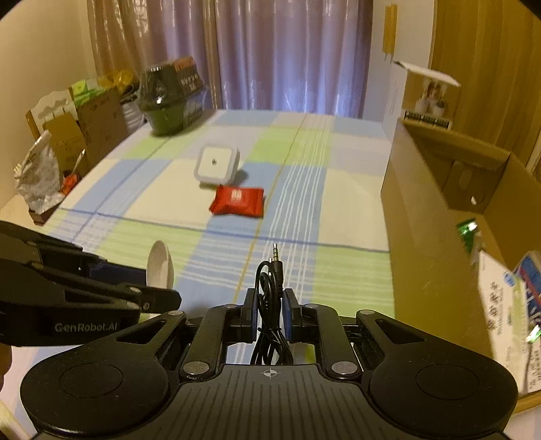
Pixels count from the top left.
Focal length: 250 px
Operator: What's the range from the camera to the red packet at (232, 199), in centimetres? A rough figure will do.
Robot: 33 centimetres
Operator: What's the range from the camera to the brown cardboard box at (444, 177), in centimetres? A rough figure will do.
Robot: 31 centimetres
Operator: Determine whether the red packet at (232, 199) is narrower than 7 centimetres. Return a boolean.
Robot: true
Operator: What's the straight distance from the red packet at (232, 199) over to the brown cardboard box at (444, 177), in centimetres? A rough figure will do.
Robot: 31 centimetres
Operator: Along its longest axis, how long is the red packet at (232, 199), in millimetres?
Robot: 67 millimetres
